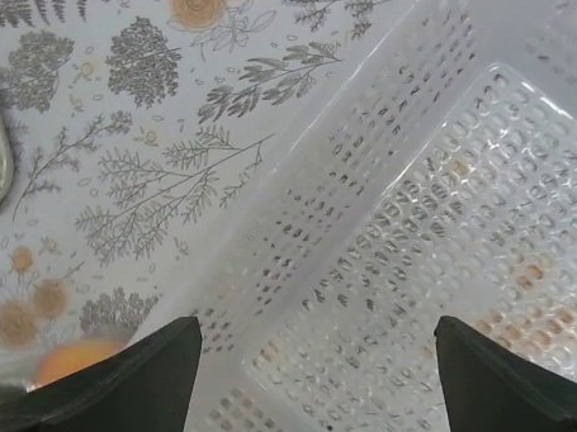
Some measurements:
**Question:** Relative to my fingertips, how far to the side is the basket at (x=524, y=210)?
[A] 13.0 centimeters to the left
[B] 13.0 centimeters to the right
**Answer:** [B]

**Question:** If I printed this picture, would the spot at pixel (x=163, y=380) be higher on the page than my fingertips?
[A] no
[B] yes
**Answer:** [A]

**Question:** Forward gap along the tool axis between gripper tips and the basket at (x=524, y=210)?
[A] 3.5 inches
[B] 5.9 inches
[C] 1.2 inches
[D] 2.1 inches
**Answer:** [B]

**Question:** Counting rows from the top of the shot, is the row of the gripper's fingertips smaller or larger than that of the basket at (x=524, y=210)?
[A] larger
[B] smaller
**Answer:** [A]

